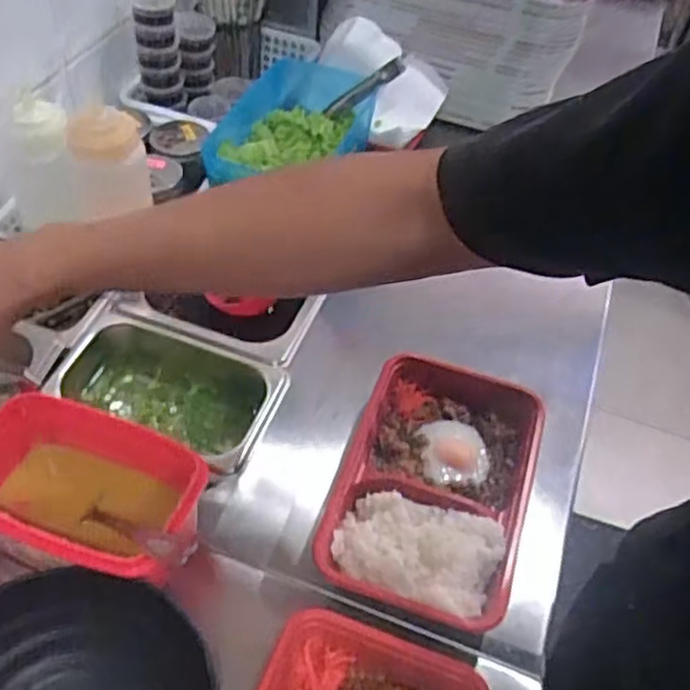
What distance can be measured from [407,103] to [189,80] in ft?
0.857

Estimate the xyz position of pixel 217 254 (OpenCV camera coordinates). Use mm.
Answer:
(-73, -52, 423)

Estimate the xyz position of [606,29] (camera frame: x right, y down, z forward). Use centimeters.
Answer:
(46.2, -55.8, 129.4)

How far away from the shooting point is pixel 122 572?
0.458m

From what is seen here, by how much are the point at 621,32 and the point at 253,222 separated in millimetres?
1158

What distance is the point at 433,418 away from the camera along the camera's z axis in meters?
0.633

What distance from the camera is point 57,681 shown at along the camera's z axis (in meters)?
0.463

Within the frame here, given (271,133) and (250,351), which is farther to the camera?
(271,133)

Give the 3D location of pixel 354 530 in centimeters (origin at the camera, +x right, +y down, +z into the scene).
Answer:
(0.7, 13.7, 54.2)

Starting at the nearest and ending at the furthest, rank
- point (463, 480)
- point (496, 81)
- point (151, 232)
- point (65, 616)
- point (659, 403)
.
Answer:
point (151, 232) < point (65, 616) < point (463, 480) < point (496, 81) < point (659, 403)

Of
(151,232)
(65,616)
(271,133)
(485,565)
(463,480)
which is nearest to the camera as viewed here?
(151,232)

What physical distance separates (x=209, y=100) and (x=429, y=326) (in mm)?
402

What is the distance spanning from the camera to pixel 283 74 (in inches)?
32.03

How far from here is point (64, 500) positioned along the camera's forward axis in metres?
0.539

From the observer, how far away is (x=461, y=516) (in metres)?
0.550

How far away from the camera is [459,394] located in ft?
2.135

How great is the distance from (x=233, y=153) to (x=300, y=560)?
16.35 inches

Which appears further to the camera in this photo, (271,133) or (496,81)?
(496,81)

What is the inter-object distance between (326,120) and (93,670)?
57.4 centimetres

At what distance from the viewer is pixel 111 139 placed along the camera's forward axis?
606 mm

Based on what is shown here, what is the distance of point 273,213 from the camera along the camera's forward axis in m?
0.414

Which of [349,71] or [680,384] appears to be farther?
[680,384]

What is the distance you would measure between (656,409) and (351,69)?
112.5cm
